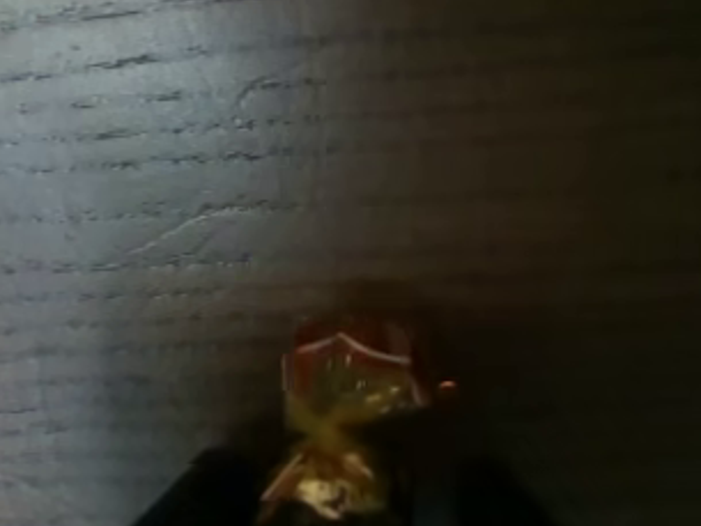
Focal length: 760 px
> Estimate the camera's range to the gold-wrapped candy near (334, 490). Roughly is fine.
9 cm
> how far away is the gold-wrapped candy near (334, 490) from the surface at (692, 389)
Roughly is fine.
5 cm
> Check whether the distance from the camera to the surface at (642, 499) is below 5 cm. Answer yes or no.
No
